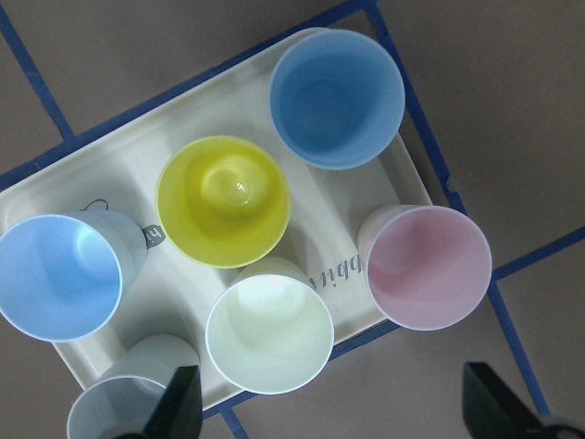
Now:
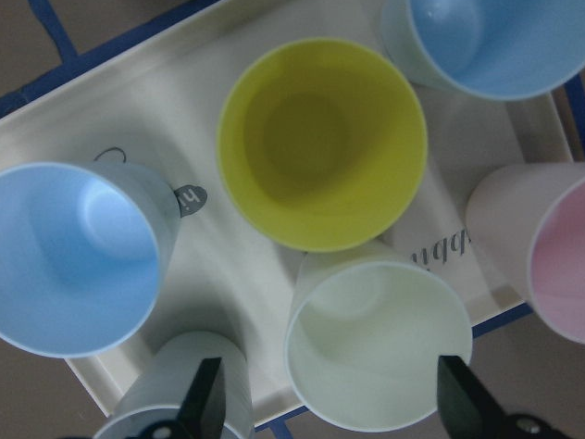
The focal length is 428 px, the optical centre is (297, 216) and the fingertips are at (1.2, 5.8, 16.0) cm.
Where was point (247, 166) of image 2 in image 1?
[187, 212]
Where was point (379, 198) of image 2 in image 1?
[271, 232]
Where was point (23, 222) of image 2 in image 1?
[33, 255]
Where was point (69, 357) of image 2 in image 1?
[56, 341]
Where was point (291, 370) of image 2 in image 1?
[211, 350]
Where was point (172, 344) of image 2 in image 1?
[141, 344]
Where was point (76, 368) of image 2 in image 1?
[61, 351]
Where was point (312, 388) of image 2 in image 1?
[230, 366]
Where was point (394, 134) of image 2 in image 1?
[278, 190]
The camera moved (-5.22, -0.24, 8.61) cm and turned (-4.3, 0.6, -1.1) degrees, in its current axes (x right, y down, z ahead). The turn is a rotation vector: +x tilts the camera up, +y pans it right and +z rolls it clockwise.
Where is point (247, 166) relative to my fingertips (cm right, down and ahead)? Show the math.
Same point in image 1: (187, 212)
Lens distortion: small
Without the rotation = (187, 212) rotated by (4.3, -0.6, 1.1) degrees = (182, 178)
Disparity in x = 182 - 247 = -65 px
Pixels from centre = 182 - 297 = -115 px
Depth = (focal length · move right - pixels from centre · move ahead) / disparity = (428 · (-5.22) - (-115) · 8.61) / (-65) = (-2234.16 - (-990.15)) / (-65) = -1244.01 / (-65) = 19.1 cm
Right of the camera = (x - centre x) · depth / focal length = (247 - 297) · 19.1 / 428 = -2.2 cm
Down from the camera = (y - centre y) · depth / focal length = (166 - 216) · 19.1 / 428 = -2.2 cm
From the fingertips = (right, down, depth) - fingertips = (-2.2, -2.2, 19.1) - (1.2, 5.8, 16.0) = (-3.4, -8.0, 3.1) cm
Between the fingers? no
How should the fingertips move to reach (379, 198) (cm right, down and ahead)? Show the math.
Same point in image 1: (271, 232)
Lens distortion: small
Without the rotation = (271, 232) rotated by (4.3, -0.6, 1.1) degrees = (267, 199)
Disparity in x = 267 - 379 = -112 px
Pixels from centre = 267 - 297 = -30 px
Depth = (focal length · move right - pixels from centre · move ahead) / disparity = (428 · (-5.22) - (-30) · 8.61) / (-112) = (-2234.16 - (-258.3)) / (-112) = -1975.86 / (-112) = 17.6 cm
Right of the camera = (x - centre x) · depth / focal length = (379 - 297) · 17.6 / 428 = 3.4 cm
Down from the camera = (y - centre y) · depth / focal length = (198 - 216) · 17.6 / 428 = -0.7 cm
From the fingertips = (right, down, depth) - fingertips = (3.4, -0.7, 17.6) - (1.2, 5.8, 16.0) = (2.2, -6.5, 1.6) cm
Between the fingers? no
